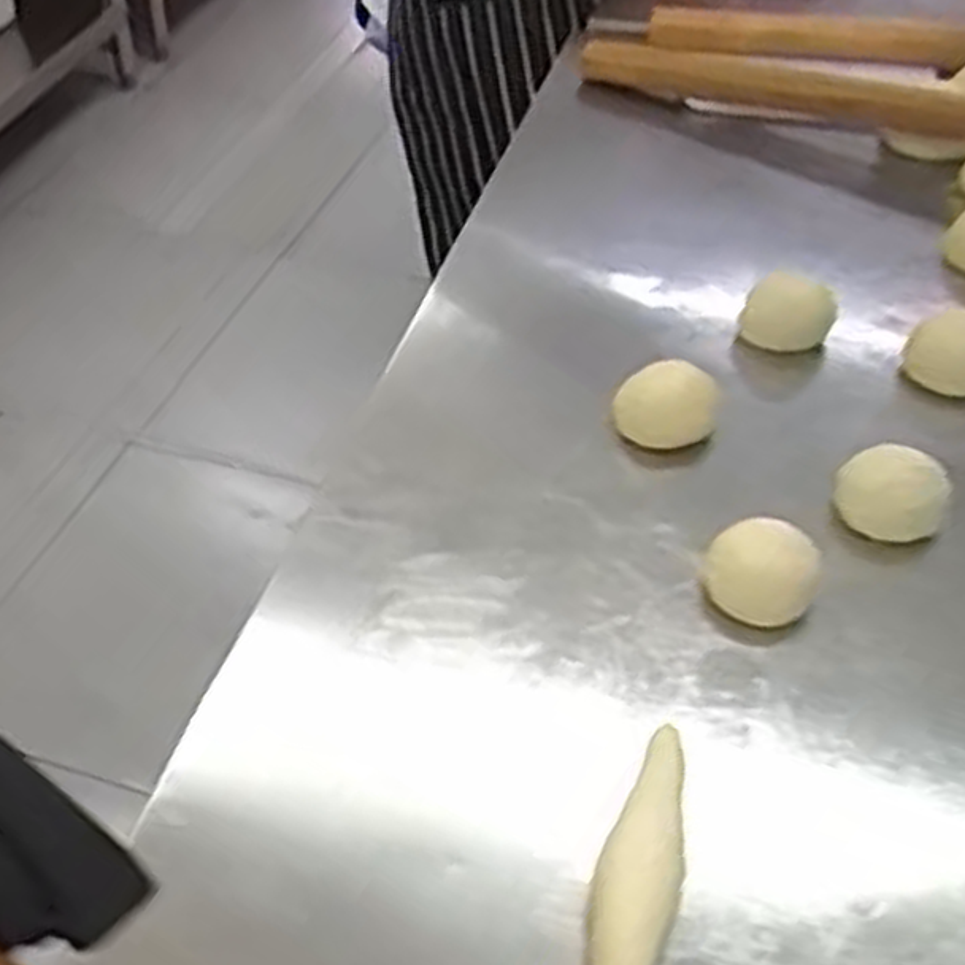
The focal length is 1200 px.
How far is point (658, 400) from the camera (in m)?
0.61
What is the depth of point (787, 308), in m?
0.69
